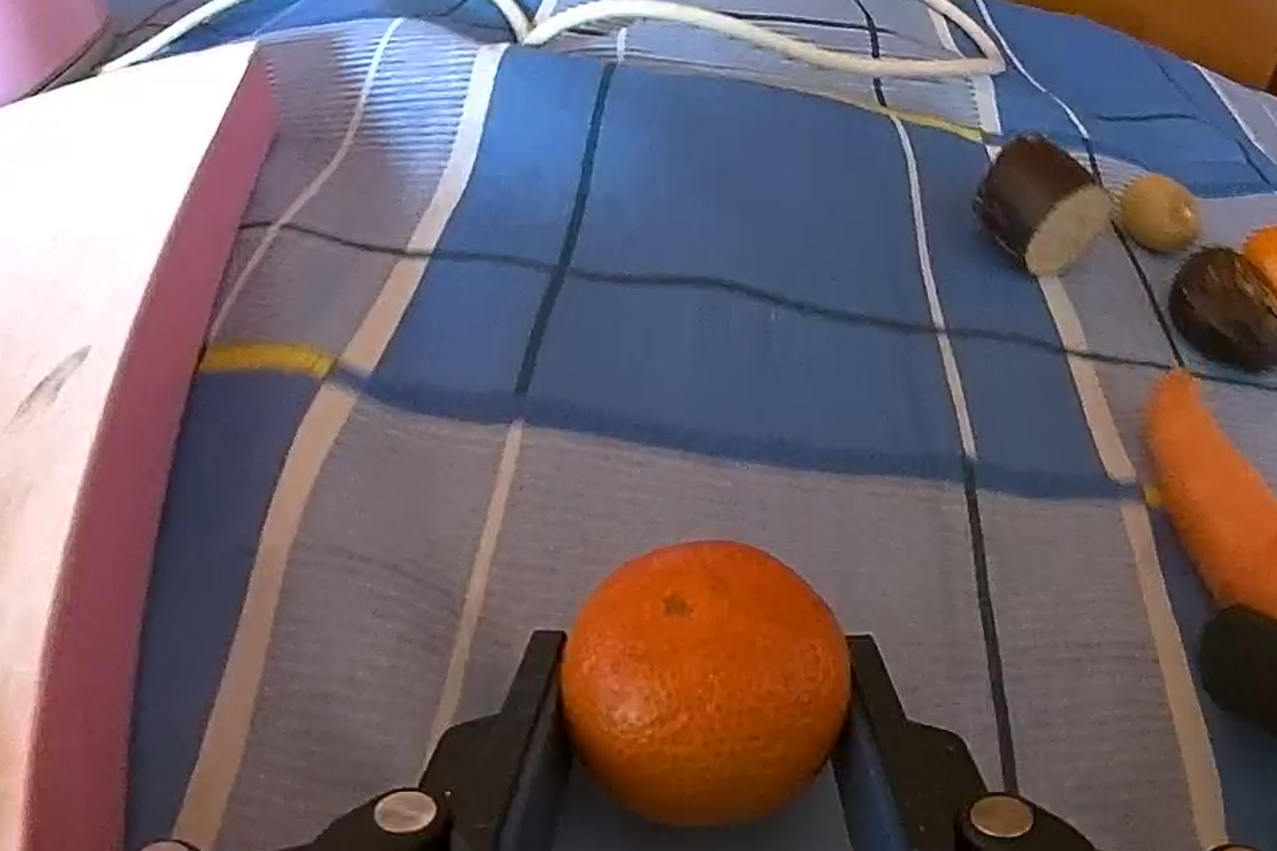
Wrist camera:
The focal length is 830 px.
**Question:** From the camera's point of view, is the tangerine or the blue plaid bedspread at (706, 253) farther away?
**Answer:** blue plaid bedspread

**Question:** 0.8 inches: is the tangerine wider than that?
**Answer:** yes

